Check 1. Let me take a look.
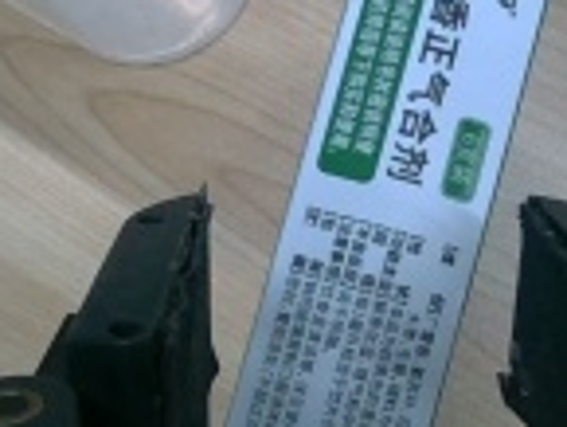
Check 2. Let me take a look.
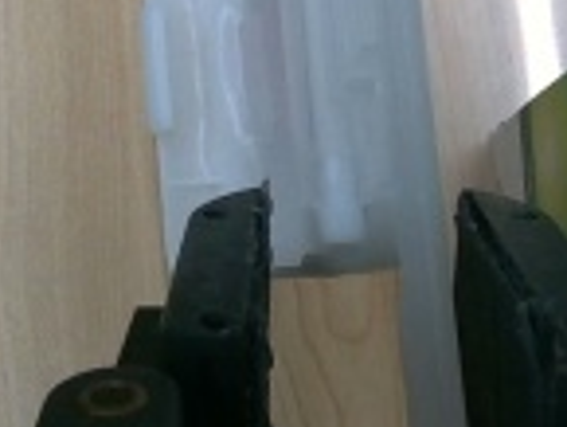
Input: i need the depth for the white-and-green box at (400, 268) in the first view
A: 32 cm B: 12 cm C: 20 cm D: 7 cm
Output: B
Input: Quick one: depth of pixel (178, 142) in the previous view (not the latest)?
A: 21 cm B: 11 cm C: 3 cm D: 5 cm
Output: A
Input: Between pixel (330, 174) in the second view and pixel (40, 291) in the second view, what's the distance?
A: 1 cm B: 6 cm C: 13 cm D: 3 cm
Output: C
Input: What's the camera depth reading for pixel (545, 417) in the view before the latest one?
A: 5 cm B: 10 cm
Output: B
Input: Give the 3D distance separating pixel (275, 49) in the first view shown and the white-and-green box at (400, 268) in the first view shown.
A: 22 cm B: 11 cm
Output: B
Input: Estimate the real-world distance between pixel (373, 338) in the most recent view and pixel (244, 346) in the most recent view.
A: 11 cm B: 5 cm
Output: A
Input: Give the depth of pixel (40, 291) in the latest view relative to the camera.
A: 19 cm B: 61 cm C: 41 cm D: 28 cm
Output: A
